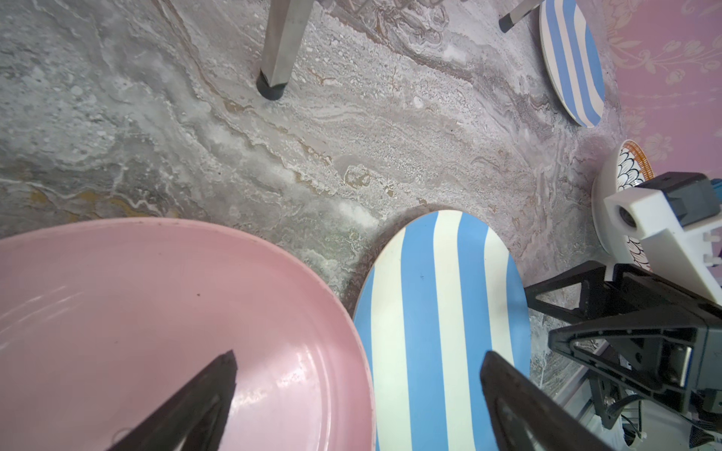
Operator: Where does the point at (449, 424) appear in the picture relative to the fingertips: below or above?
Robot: Below
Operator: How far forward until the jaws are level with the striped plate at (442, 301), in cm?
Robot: Roughly 9.5 cm
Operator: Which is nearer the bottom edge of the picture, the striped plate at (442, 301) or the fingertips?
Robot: The fingertips
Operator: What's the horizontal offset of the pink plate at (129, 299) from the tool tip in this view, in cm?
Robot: Left 9.5 cm
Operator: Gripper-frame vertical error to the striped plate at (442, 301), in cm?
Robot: Down 6.0 cm
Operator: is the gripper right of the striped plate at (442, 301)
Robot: No
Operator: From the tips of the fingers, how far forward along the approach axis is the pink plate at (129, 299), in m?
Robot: Roughly 0.018 m
